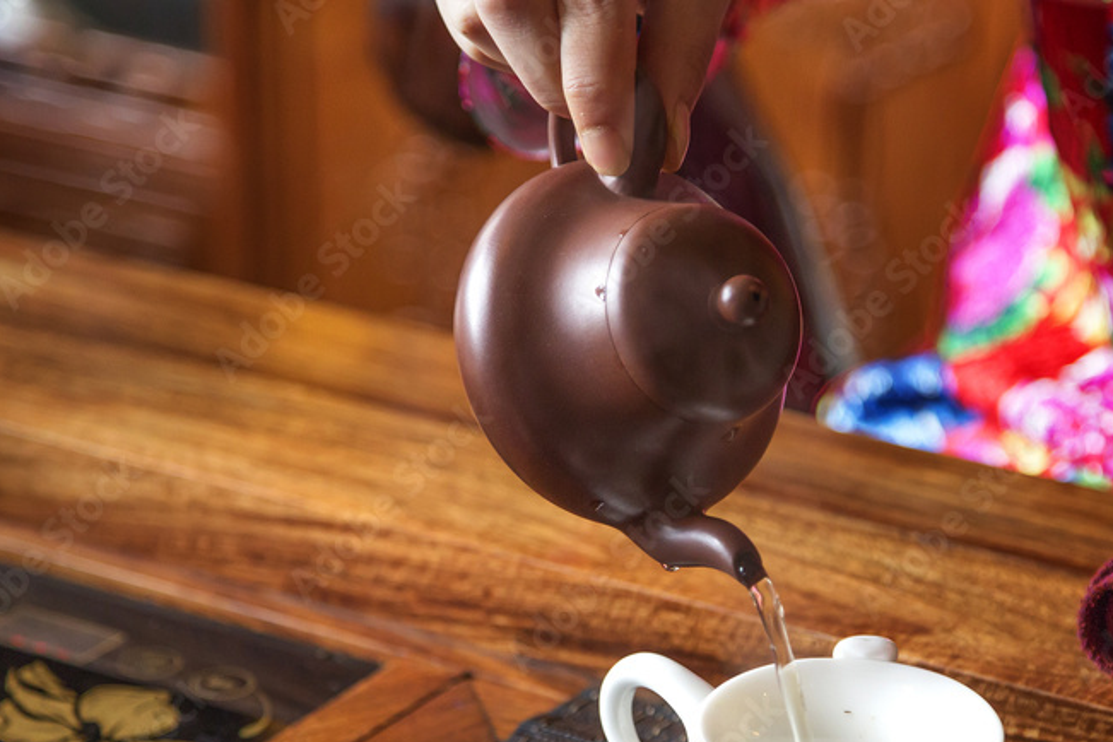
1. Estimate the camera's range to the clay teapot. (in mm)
roughly 712 millimetres
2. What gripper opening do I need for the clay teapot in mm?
roughly 92 millimetres
